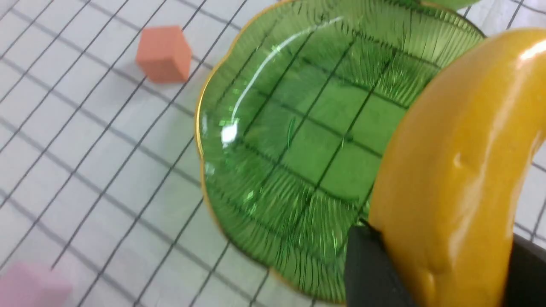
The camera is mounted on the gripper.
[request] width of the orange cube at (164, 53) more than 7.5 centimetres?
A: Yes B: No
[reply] B: No
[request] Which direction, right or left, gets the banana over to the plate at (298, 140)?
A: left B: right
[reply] A: left
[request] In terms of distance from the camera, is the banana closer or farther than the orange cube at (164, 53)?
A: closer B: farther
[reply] A: closer
